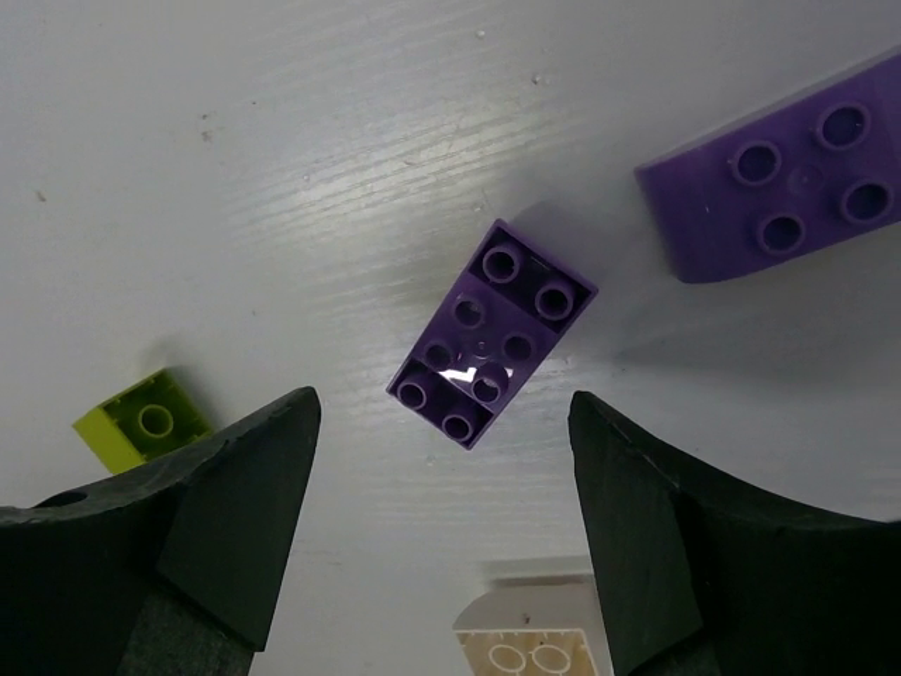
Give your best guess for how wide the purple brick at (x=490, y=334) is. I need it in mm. 30
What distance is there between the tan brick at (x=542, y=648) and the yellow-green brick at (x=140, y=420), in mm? 162
